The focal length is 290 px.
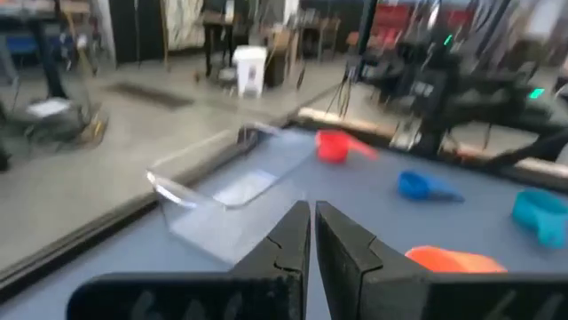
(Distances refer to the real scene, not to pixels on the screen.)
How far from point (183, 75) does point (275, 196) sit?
5.464m

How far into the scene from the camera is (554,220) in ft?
1.510

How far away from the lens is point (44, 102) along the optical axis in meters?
3.088

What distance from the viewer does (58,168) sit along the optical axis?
2257 mm

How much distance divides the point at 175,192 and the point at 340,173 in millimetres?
377

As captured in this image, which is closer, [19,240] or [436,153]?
[436,153]

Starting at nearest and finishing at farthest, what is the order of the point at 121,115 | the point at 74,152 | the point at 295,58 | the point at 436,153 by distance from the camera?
1. the point at 436,153
2. the point at 74,152
3. the point at 121,115
4. the point at 295,58

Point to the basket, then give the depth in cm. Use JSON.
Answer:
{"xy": [222, 192], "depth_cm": 52.3}

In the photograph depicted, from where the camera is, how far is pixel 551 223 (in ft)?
1.508

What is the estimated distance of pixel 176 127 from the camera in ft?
10.480

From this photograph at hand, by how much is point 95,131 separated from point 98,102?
1.022 m

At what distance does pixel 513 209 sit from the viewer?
528 mm

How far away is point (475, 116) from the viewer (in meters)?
0.688

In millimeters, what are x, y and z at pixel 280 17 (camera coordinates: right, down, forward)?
(-118, -2604, 5125)

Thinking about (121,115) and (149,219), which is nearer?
(149,219)

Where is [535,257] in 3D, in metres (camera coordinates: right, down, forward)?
(0.378, 0.143, 0.432)

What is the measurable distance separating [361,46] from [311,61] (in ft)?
15.876

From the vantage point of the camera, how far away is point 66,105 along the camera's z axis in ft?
10.050
